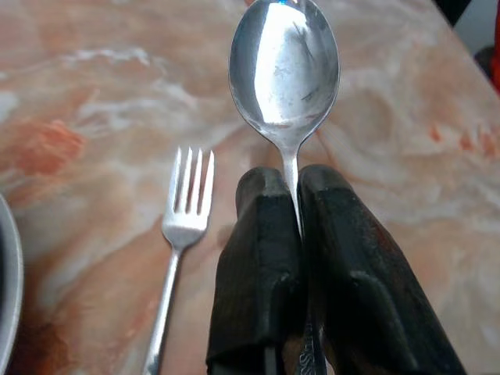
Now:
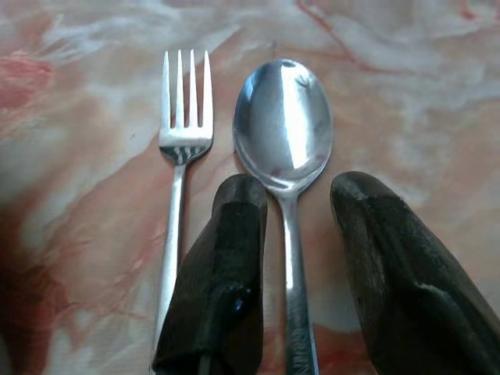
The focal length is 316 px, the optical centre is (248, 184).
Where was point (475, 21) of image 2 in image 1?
[440, 143]
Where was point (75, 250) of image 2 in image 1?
[80, 314]
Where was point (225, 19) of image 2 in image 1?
[233, 113]
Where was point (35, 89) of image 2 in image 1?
[67, 158]
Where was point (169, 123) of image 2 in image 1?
[173, 207]
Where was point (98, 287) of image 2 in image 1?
[94, 349]
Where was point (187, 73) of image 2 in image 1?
[195, 162]
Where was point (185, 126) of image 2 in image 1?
[186, 212]
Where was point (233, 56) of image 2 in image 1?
[235, 150]
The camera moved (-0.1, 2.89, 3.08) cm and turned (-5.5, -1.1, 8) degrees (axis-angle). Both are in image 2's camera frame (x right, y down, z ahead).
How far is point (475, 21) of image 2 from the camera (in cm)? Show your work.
In image 1: (440, 143)
Lens distortion: small
With the camera's turn undone = (440, 143) rotated by (5.5, 1.1, -8) degrees = (443, 83)
Disparity in y = 83 - 21 = 62 px
Pixels from centre = 83 - 184 = -101 px
Depth = (focal length * move down - pixels from centre * move ahead) / disparity = (316 * 2.89 - (-101) * 3.08) / 62 = (913.24 - (-311.08)) / 62 = 1224.32 / 62 = 19.7 cm
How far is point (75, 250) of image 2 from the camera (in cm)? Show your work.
In image 1: (80, 314)
Lens distortion: small
With the camera's turn undone = (80, 314) rotated by (5.5, 1.1, -8) degrees = (110, 299)
Disparity in y = 299 - 250 = 49 px
Pixels from centre = 299 - 184 = 115 px
Depth = (focal length * move down - pixels from centre * move ahead) / disparity = (316 * 2.89 - 115 * 3.08) / 49 = (913.24 - 354.2) / 49 = 559.04 / 49 = 11.4 cm
